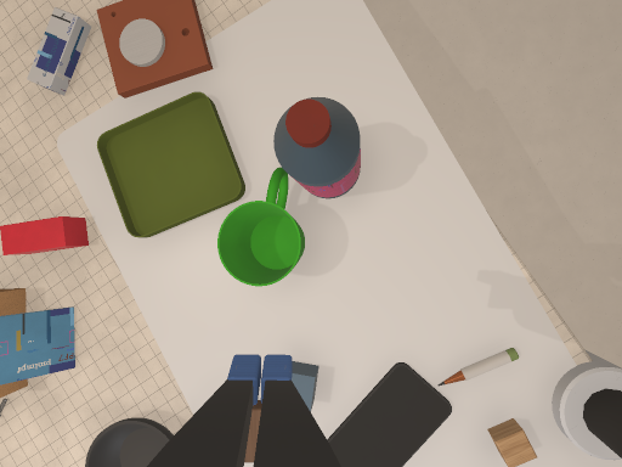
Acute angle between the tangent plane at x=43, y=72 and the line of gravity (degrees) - 90 deg
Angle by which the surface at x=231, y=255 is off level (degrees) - 85 deg
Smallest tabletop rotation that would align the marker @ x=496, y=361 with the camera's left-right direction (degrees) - 25 deg
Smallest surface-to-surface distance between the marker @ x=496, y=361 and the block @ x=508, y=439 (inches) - 2.2 inches
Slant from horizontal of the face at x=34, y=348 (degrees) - 55 deg
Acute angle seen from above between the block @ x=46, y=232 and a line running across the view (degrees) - 8 deg
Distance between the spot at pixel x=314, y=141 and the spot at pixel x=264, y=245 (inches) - 8.1 inches
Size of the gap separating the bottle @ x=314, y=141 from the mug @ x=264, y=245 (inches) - 0.2 inches
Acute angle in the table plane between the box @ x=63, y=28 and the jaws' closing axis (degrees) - 68 deg
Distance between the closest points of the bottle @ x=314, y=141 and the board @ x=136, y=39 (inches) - 5.5 inches
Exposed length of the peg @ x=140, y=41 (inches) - 0.3 inches
